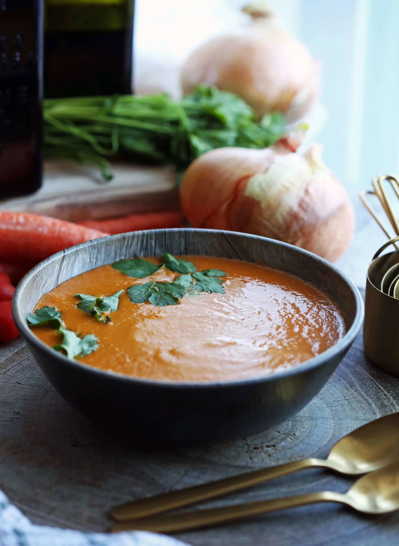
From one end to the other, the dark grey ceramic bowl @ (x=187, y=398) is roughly 12.7 centimeters.
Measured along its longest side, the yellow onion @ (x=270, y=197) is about 10.1 centimeters.
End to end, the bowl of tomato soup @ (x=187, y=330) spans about 14.5 centimeters.
